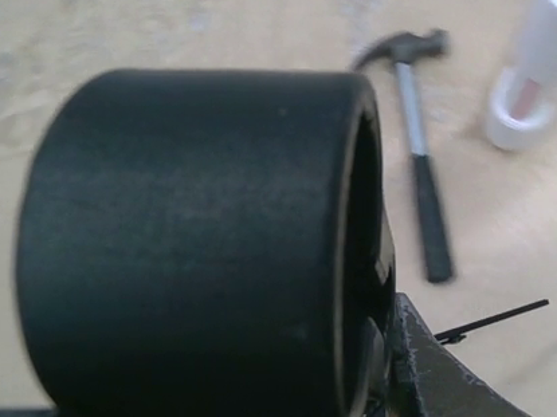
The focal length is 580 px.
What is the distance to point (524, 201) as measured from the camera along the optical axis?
0.348 metres

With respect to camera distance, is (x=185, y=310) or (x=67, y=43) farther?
(x=67, y=43)

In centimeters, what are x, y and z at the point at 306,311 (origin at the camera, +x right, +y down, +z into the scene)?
(0.3, 1.0, 5.5)

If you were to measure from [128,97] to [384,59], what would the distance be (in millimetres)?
340

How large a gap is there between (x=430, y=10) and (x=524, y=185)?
141mm

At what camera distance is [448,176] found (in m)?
0.362

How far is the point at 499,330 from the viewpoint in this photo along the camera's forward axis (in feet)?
1.093

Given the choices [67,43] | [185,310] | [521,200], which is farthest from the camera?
[67,43]

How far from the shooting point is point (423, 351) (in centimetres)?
9.7

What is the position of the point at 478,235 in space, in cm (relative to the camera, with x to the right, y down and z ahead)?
(12.6, 1.7, 34.9)

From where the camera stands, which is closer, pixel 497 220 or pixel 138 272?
pixel 138 272

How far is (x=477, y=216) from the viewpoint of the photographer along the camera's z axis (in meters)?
0.352

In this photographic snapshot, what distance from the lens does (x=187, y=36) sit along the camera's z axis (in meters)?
0.424

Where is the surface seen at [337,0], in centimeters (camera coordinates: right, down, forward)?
(4.3, -14.8, 40.8)

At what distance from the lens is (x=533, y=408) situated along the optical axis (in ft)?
1.047

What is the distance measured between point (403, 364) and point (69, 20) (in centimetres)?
42.5

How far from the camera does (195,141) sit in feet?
0.204

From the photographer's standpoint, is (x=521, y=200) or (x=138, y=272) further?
(x=521, y=200)

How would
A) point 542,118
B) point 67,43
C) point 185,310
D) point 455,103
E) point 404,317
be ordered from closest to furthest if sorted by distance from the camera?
point 185,310 → point 404,317 → point 542,118 → point 455,103 → point 67,43

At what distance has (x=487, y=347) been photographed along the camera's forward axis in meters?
0.332

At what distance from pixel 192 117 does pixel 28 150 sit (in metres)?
0.396

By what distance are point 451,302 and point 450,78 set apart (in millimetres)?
150

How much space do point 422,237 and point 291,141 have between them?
300mm
